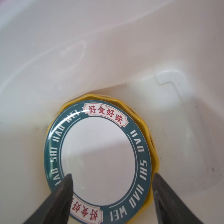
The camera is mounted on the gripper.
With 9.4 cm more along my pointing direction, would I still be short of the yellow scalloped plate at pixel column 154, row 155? No
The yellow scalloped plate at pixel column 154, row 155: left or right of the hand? Right
